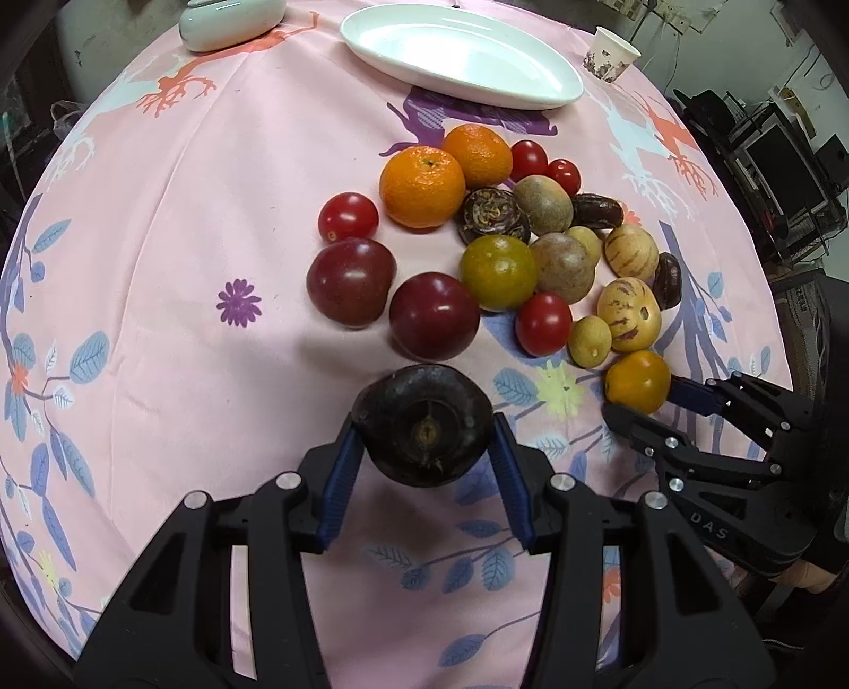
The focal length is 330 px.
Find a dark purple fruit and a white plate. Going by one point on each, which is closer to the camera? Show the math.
Dark purple fruit: pixel (423, 422), depth ≈ 10.4 cm
White plate: pixel (473, 65), depth ≈ 24.2 cm
Comparison: 10.4 < 24.2
Closer: dark purple fruit
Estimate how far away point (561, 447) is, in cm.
15.6
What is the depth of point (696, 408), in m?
0.144
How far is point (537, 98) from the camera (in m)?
0.197
